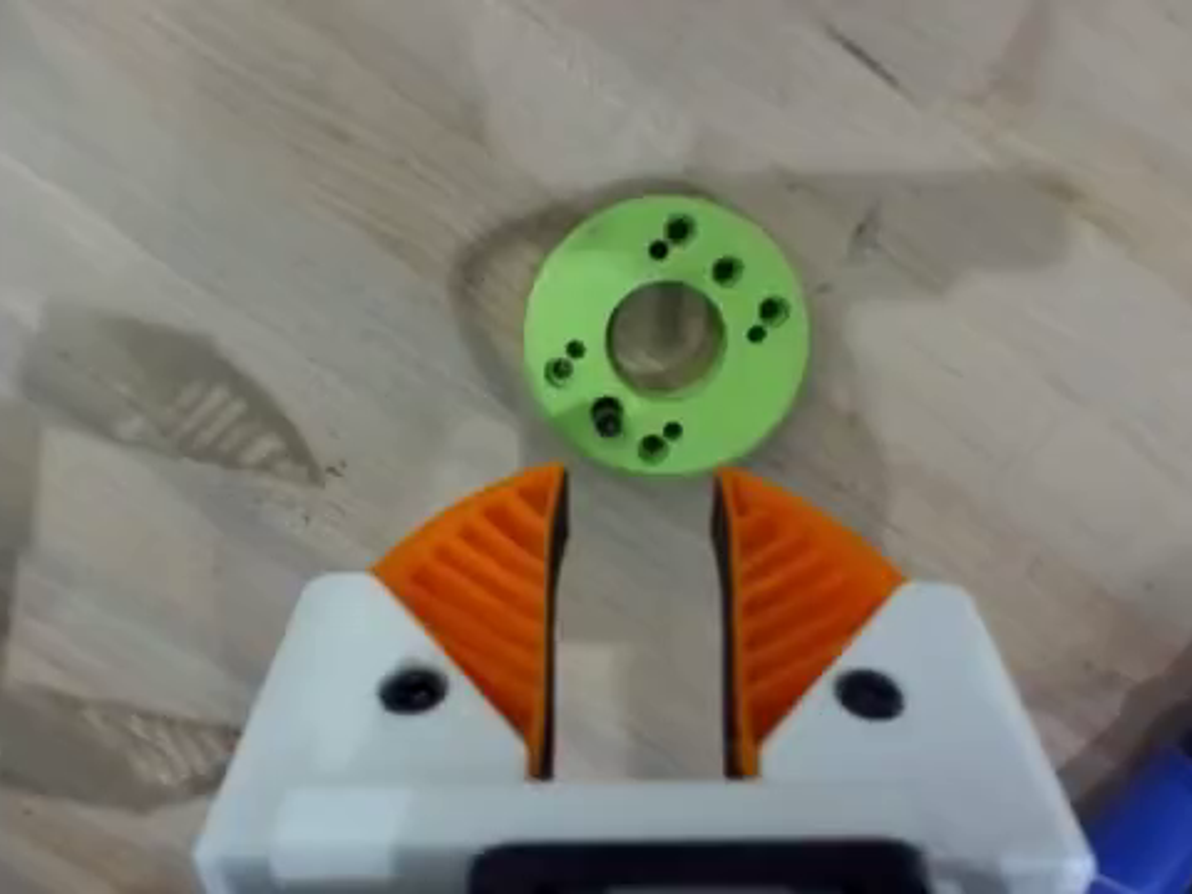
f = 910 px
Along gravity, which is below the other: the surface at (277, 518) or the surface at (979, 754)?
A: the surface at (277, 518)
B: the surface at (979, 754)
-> A
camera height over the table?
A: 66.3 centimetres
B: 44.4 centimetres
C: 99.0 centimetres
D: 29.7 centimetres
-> D
